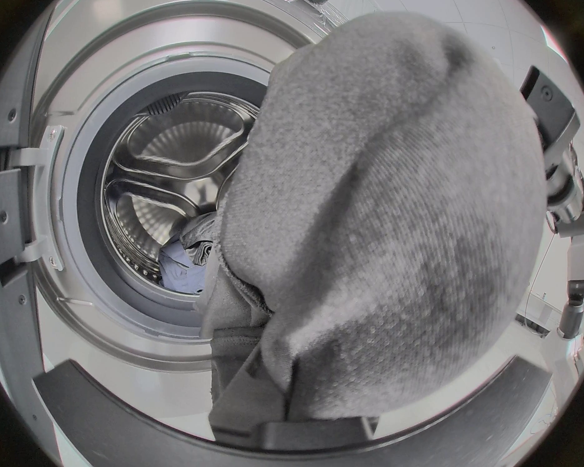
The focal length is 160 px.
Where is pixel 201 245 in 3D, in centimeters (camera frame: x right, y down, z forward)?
(-17.0, 2.2, 27.8)

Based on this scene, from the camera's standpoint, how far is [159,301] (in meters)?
0.172

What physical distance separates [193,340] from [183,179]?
0.333 metres

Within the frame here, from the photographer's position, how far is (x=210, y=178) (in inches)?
13.87

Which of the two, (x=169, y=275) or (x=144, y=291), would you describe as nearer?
(x=144, y=291)

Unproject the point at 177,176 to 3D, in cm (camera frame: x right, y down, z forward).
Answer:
(-26.7, -13.3, 31.5)

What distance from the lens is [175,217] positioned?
1.142 feet

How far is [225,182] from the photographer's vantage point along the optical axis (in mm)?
378

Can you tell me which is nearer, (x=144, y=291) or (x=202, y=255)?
(x=144, y=291)

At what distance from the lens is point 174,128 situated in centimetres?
28.0

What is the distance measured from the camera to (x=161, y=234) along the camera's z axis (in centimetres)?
34.6

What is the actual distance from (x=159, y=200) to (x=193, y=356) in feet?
1.124

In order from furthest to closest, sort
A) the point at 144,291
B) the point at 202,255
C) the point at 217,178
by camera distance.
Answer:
the point at 217,178, the point at 202,255, the point at 144,291

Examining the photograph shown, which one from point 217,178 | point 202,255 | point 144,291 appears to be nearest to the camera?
point 144,291

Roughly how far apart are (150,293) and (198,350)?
102 mm

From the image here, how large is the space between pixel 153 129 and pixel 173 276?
33.5 cm

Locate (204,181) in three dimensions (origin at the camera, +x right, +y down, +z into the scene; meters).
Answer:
(-0.208, -0.124, 0.348)

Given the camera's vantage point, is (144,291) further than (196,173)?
No

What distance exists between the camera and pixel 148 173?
281 millimetres

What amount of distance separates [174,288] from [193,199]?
0.208m

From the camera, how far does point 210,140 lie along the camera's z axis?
33.5cm

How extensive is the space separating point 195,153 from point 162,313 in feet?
1.113

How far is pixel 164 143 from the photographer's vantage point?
0.278m
